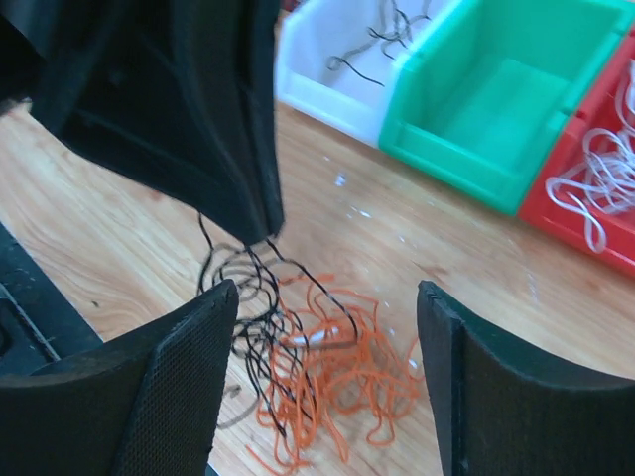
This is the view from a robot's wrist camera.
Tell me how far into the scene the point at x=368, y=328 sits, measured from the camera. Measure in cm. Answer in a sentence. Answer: The photo places the point at x=368, y=328 at a depth of 30.9 cm.
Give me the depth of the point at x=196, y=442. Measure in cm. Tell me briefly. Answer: The camera depth at the point at x=196, y=442 is 10.9 cm.
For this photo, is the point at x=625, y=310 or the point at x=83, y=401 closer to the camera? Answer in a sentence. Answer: Of the point at x=625, y=310 and the point at x=83, y=401, nearest the camera position is the point at x=83, y=401.
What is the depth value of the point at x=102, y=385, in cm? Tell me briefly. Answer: The point at x=102, y=385 sits 6.7 cm from the camera.
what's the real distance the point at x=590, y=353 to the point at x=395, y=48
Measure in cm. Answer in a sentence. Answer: In the real scene, the point at x=590, y=353 and the point at x=395, y=48 are separated by 33.5 cm, point to point.
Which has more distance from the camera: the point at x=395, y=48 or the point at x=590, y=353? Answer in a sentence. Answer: Of the point at x=590, y=353 and the point at x=395, y=48, the camera is farther from the point at x=395, y=48.
